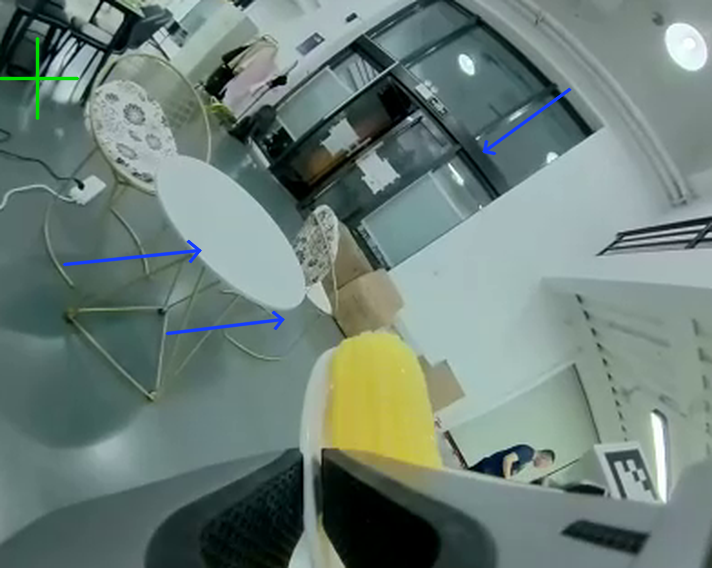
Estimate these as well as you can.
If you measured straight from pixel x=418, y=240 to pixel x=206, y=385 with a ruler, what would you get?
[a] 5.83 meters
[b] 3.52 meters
[b] 3.52 meters
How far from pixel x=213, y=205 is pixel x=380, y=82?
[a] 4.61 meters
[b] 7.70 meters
[a] 4.61 meters
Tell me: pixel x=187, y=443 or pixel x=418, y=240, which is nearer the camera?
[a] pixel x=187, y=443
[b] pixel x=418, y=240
[a] pixel x=187, y=443
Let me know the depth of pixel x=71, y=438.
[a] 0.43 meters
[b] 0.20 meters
[a] 0.43 meters
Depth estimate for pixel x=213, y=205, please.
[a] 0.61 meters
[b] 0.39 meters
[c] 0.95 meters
[a] 0.61 meters
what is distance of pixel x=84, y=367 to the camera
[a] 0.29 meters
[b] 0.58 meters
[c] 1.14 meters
[b] 0.58 meters
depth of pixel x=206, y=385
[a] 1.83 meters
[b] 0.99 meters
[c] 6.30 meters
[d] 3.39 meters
[b] 0.99 meters
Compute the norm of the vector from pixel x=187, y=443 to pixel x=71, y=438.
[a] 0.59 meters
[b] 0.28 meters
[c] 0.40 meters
[c] 0.40 meters
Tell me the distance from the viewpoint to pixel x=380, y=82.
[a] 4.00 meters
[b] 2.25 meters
[a] 4.00 meters
